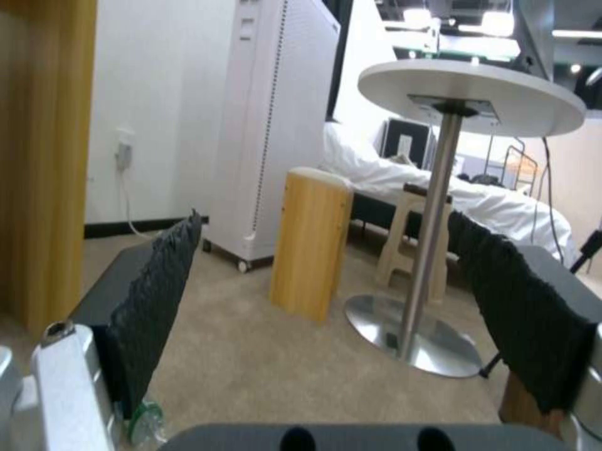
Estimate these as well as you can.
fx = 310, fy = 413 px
### Camera distance of the point at (x=82, y=141)?
About 0.66 m.

### I want to know how far the point at (x=237, y=54) is from the camera.
About 1.37 m.

### what depth is the point at (x=300, y=197) at
About 1.09 m.

### Between the point at (x=411, y=138) and the point at (x=274, y=20), which is nearer the lens?
The point at (x=274, y=20).

### Can you tell how far the point at (x=122, y=61) is from the camera?
About 1.33 m.

### Could you estimate how far the point at (x=44, y=136) is from the camera?
About 0.68 m.

